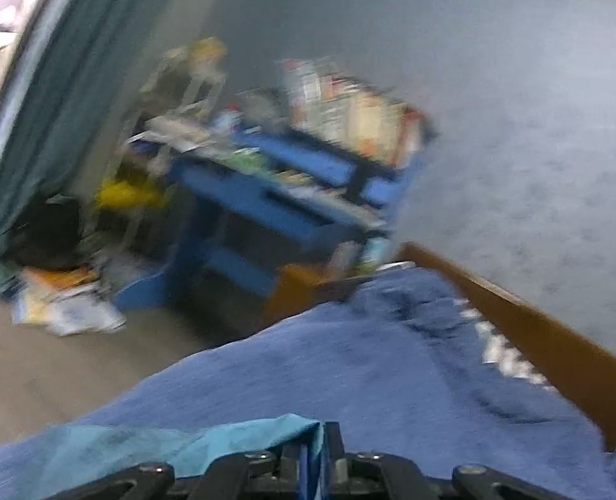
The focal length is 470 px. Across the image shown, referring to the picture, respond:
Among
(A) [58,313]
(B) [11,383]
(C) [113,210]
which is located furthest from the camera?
(C) [113,210]

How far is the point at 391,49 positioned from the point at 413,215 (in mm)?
951

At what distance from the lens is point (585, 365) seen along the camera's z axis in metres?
1.663

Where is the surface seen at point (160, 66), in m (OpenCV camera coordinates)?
(-0.852, -1.103, 2.558)

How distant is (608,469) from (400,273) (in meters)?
1.053

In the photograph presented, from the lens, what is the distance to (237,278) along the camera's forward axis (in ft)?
7.411

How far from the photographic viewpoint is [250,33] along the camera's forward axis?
2811 millimetres

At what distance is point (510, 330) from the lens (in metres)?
1.818

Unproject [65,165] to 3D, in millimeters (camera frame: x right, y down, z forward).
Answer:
(-1253, -480, 2232)

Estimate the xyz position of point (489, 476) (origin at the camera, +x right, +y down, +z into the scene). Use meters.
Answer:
(0.038, 0.046, 0.085)

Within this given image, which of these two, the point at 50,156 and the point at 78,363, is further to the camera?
the point at 50,156

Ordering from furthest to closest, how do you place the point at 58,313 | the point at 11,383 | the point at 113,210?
the point at 113,210, the point at 58,313, the point at 11,383

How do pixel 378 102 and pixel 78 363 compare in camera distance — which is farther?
pixel 378 102

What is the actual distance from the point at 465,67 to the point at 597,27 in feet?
2.494

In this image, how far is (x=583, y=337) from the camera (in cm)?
170.6

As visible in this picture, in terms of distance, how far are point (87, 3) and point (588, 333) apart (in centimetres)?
280.6

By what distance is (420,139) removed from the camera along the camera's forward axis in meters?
2.188

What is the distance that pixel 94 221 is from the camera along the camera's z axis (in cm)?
249.1

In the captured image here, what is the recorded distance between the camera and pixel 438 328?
1.612 metres

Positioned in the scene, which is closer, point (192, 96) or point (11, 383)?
point (11, 383)

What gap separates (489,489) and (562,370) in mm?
1951

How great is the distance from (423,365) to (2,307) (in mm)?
1633

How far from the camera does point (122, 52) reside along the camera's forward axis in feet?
7.294
